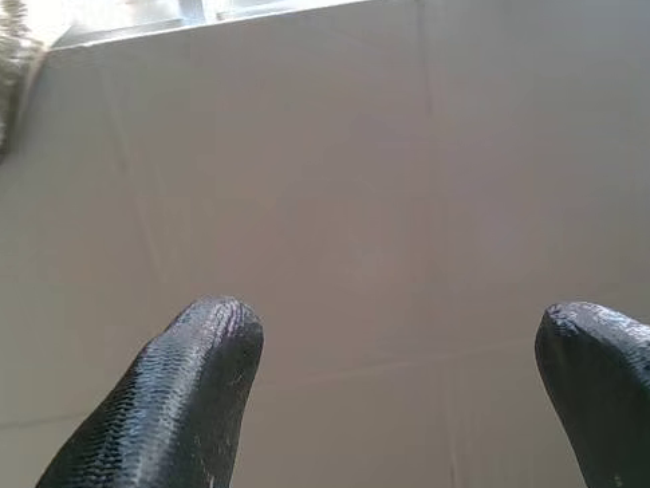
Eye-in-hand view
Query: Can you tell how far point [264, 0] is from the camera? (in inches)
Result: 14.9 inches
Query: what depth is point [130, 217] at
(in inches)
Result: 13.5 inches
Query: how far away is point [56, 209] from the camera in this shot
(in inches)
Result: 13.5 inches
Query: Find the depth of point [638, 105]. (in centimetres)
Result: 31.1 centimetres
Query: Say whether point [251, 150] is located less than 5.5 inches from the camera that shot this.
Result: No
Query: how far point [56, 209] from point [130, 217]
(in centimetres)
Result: 4.3 centimetres
